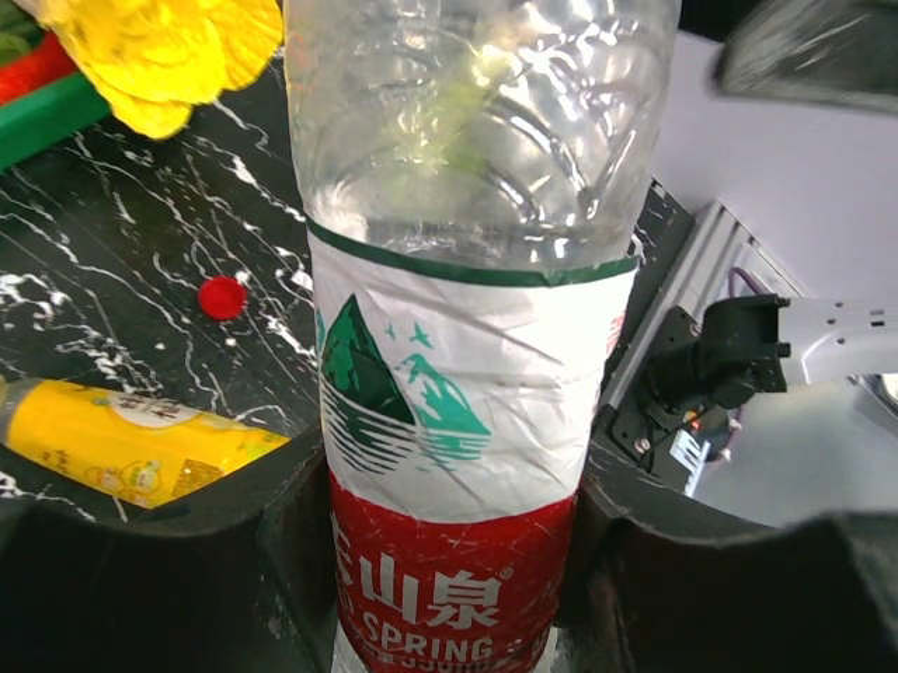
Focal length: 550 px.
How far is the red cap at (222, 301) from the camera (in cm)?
43.8
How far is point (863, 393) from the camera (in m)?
0.75
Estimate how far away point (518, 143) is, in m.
0.06
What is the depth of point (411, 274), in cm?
6.7
